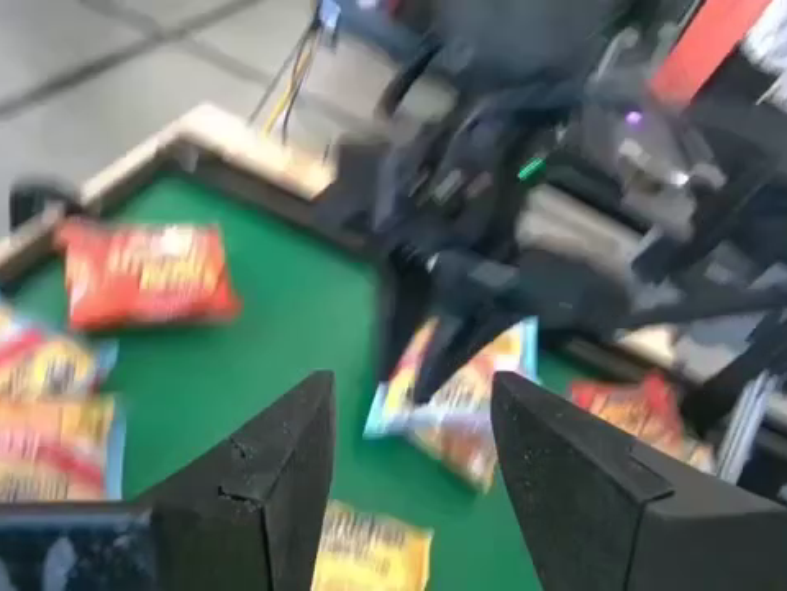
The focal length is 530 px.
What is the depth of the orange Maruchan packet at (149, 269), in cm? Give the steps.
Real size ≈ 13.6 cm
Opposite edges: (65, 276), (225, 263)
Size in the image = sqrt((225 - 65)^2 + (276 - 263)^2) = 161 px
Depth = focal length * real size / size in the image = 530 * 13.6 / 161 = 44.8 cm
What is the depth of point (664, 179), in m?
1.05
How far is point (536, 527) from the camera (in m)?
0.08
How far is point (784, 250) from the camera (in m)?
1.41
